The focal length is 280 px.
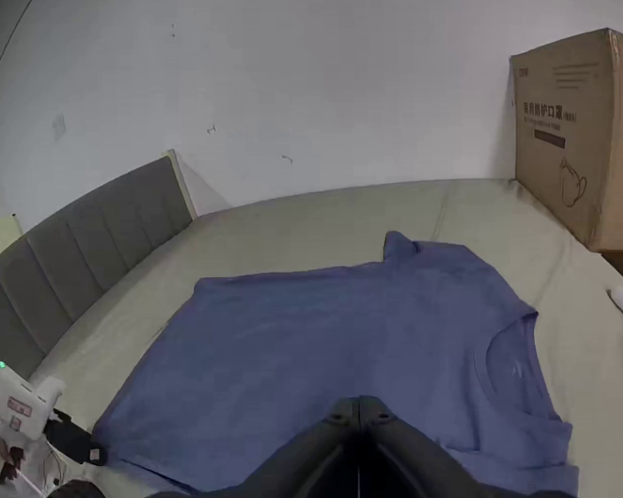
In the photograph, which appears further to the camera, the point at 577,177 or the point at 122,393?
the point at 577,177

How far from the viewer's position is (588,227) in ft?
1.351

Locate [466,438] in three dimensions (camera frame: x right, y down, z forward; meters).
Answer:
(0.153, 0.191, 0.207)

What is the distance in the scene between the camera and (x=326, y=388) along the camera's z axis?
1.051 feet

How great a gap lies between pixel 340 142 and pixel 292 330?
2.815ft

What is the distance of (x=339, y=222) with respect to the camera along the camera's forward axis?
803 millimetres

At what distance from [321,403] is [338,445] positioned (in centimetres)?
26.2

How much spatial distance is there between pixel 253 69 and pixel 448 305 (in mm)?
1143

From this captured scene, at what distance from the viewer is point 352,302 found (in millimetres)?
460

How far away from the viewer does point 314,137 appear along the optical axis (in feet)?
3.592

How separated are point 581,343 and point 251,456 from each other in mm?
459

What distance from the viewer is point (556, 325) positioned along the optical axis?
0.933 ft

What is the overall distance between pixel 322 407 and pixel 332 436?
256 millimetres

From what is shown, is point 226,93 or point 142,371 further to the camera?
point 226,93

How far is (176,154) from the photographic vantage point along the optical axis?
4.280 feet

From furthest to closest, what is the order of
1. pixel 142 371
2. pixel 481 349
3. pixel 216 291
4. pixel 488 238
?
pixel 216 291, pixel 488 238, pixel 142 371, pixel 481 349

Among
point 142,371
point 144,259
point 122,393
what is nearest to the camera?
point 122,393

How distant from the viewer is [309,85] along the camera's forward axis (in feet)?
3.263

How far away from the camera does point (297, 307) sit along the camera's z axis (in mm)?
488

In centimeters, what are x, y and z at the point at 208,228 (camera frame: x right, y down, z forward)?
(-43.9, -9.5, 115.0)

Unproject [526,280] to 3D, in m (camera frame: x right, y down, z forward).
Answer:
(0.374, 0.045, 0.387)

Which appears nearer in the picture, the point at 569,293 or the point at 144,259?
the point at 569,293

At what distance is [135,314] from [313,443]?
74.5 cm
